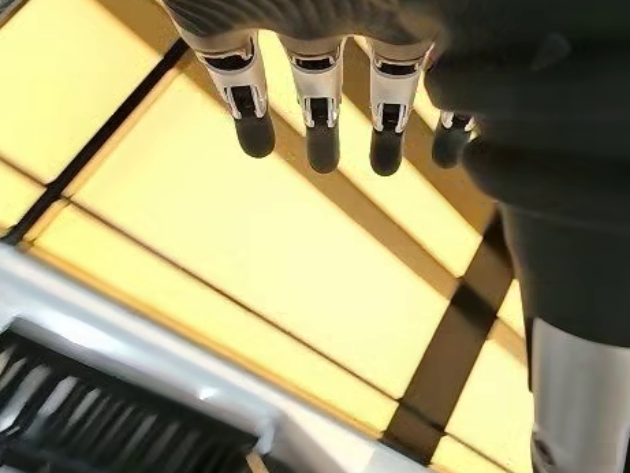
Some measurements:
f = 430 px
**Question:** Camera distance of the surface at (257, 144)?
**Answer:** 17.3 centimetres.

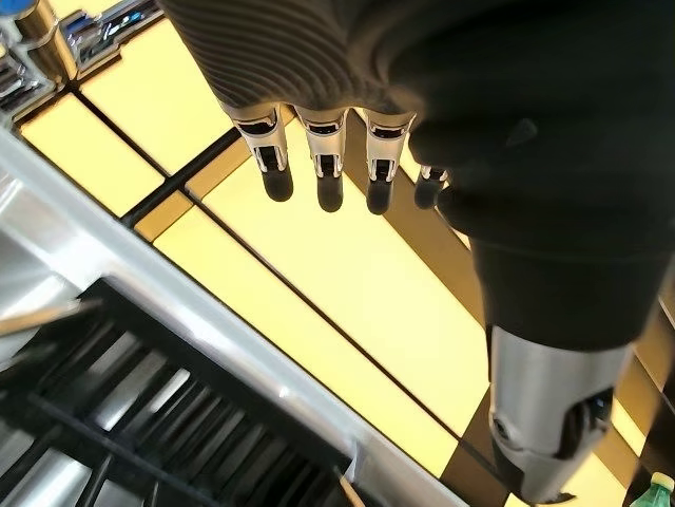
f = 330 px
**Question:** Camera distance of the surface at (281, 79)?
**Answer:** 7.4 centimetres.

